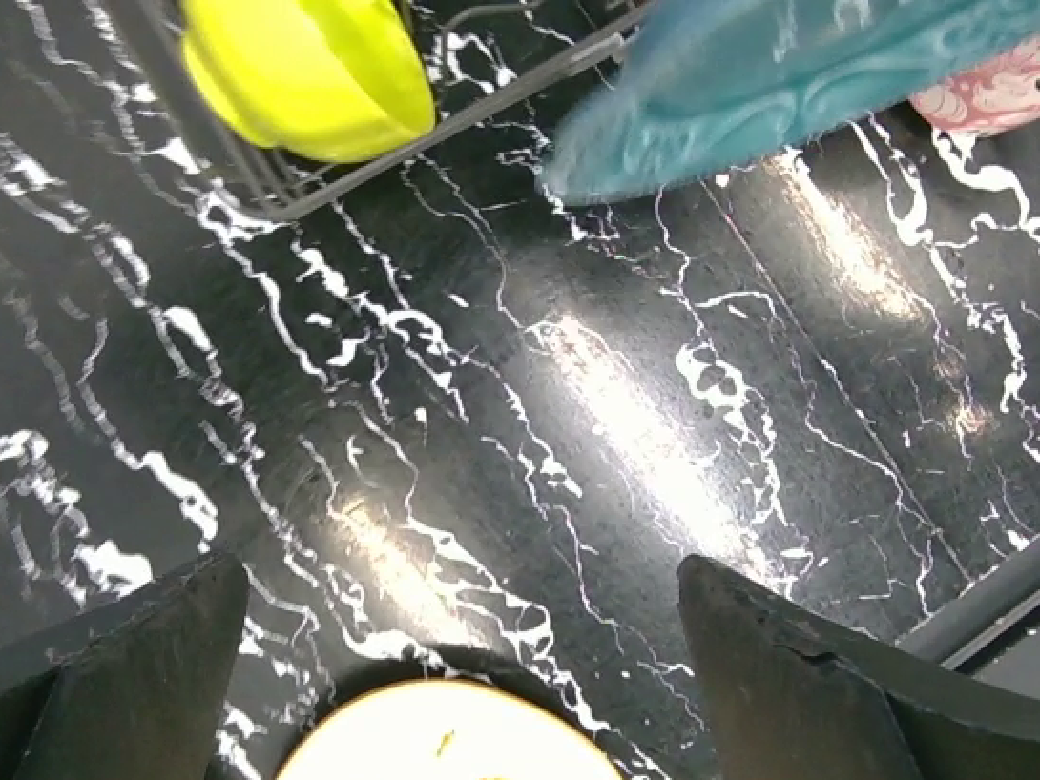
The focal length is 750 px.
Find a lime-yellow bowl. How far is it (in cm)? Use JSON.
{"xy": [312, 77], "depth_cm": 24.2}
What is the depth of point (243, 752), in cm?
39.5
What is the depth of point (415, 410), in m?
0.375
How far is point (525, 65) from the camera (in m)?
0.356
